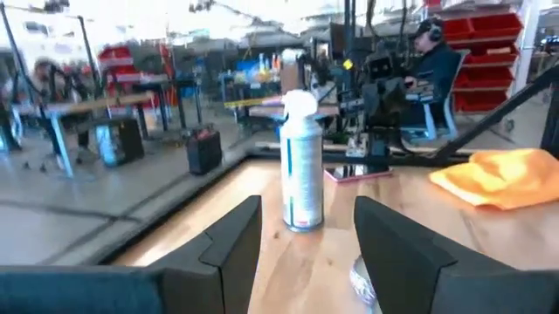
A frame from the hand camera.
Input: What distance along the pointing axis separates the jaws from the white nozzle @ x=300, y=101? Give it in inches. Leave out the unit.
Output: 12.7
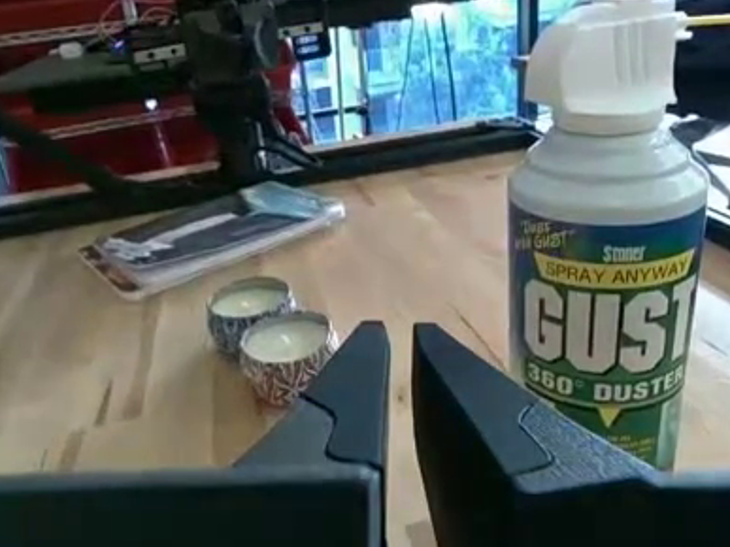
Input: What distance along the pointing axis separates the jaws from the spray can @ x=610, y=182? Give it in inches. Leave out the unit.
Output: 3.5
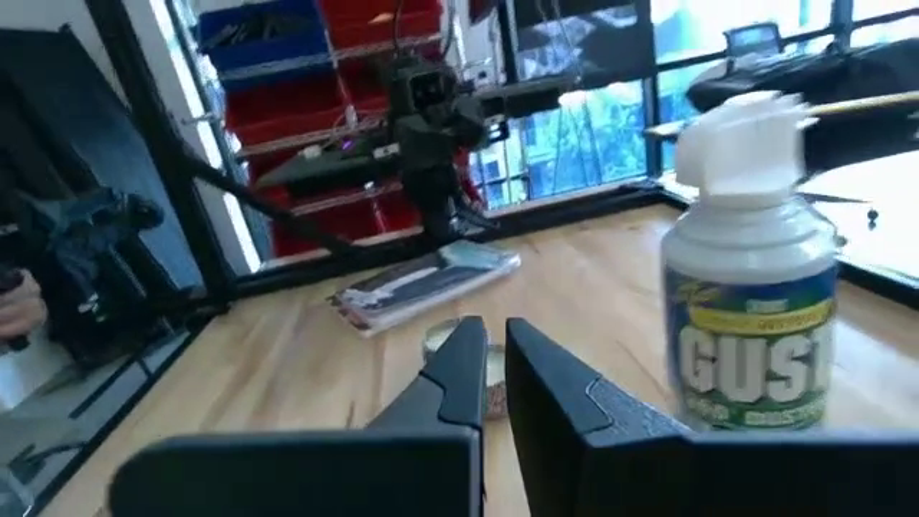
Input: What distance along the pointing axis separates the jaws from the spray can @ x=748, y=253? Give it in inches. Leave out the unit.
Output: 2.8
